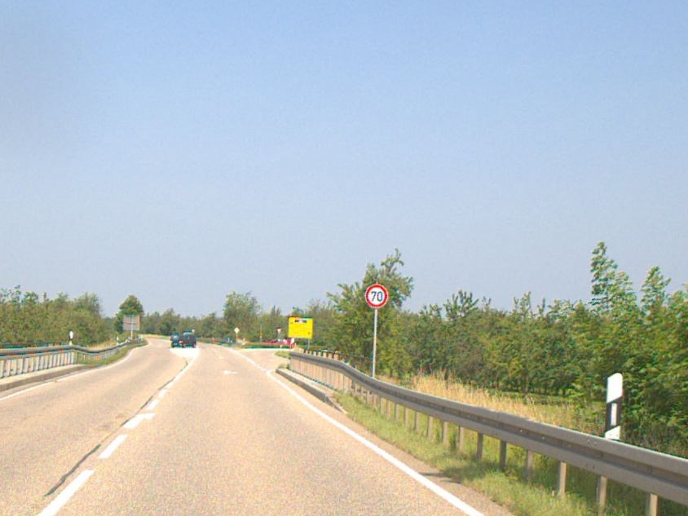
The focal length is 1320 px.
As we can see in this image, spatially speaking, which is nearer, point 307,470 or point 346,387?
point 307,470

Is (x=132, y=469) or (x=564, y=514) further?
(x=132, y=469)

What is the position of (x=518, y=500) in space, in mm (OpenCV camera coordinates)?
(1675, 2218, 12699)

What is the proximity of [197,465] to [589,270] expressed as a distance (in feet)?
34.2

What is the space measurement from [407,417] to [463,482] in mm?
8926

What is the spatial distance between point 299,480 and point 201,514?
125 inches

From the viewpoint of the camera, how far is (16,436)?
20.1 metres

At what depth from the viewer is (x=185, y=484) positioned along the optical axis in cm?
1401

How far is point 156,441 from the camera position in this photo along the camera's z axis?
19.9m

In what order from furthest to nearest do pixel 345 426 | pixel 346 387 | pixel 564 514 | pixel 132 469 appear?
1. pixel 346 387
2. pixel 345 426
3. pixel 132 469
4. pixel 564 514

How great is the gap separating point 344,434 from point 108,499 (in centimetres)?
986

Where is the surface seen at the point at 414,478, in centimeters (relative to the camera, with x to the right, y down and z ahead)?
(80, 241, 1511)

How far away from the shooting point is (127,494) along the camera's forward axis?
1295 cm

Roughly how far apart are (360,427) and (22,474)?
34.0 feet

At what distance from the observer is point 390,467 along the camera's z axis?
53.5 feet

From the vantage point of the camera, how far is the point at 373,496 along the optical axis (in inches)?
518

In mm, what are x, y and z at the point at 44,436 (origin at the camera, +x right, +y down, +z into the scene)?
(-4734, 2677, 20402)

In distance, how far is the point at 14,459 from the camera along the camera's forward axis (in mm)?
16338

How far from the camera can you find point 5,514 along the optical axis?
36.4ft

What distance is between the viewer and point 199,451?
60.3 feet

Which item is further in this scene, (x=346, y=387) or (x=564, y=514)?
(x=346, y=387)

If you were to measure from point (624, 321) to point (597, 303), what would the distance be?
3.10 ft

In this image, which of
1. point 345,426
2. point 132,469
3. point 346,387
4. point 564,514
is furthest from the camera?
point 346,387
